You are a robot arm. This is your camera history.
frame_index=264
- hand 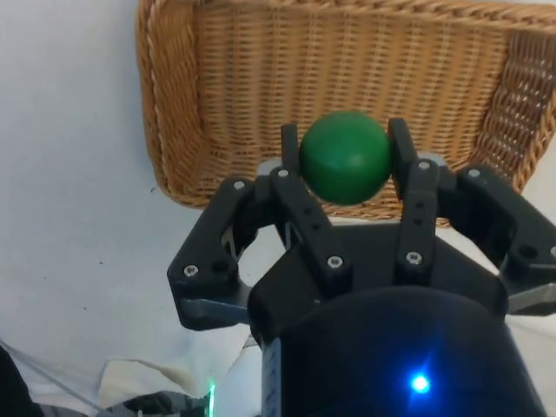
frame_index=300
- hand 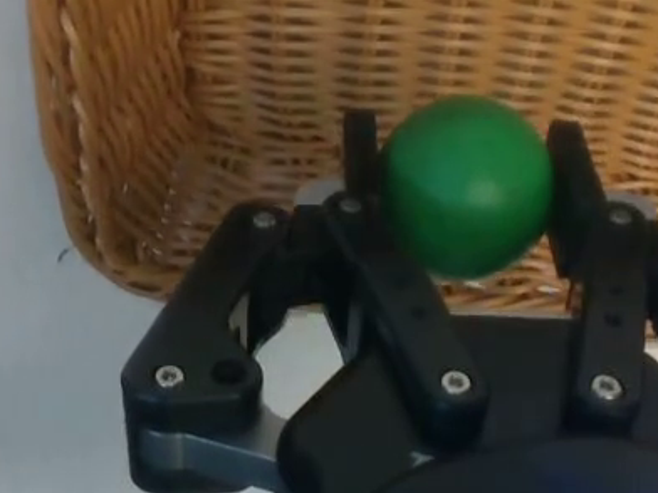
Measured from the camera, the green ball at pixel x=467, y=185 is 19.9 cm away.
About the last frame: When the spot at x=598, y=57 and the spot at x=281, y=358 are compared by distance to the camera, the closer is the spot at x=598, y=57.
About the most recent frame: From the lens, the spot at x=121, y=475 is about 47.5 cm away.
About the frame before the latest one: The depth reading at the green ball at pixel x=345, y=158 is 20.0 cm.
